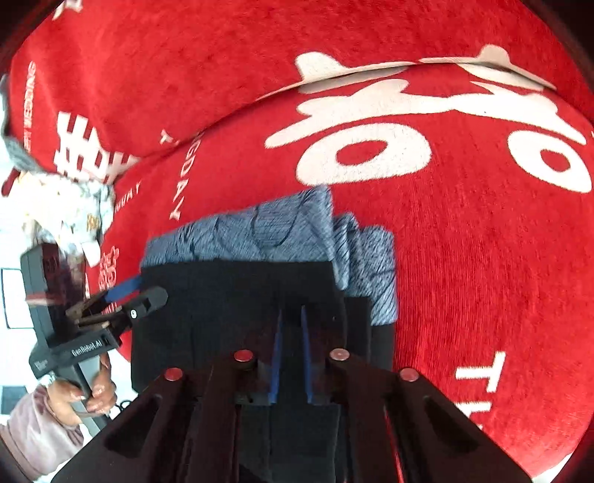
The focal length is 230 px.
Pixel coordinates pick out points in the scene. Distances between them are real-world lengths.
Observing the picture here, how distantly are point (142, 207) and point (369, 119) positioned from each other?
0.450 m

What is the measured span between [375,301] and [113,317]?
18.5 cm

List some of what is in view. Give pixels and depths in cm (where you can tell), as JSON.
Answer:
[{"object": "pants", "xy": [223, 297], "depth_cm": 15.0}, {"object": "waistband", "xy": [267, 230], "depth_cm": 12.2}, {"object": "red blanket", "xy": [464, 242], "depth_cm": 12.6}, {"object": "pale patterned cloth", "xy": [63, 208]}]

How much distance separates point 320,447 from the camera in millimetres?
96

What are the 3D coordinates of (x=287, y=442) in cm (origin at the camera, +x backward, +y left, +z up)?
(-10.3, 0.2, -11.4)

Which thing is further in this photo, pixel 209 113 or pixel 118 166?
pixel 118 166

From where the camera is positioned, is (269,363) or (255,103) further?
(255,103)

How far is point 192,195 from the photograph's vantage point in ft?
0.962

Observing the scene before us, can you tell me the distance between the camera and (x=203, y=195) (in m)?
0.277

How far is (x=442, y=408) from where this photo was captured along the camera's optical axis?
0.153 feet

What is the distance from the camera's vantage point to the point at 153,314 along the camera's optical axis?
0.614 feet

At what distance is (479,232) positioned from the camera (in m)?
0.121

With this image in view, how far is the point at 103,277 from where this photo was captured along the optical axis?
1.562ft

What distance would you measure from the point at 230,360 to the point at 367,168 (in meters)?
0.170

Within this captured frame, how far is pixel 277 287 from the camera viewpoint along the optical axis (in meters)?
0.127

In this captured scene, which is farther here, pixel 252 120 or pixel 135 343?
pixel 252 120

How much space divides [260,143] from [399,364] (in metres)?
0.258

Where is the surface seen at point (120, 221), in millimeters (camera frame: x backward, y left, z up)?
(-457, 431, 82)
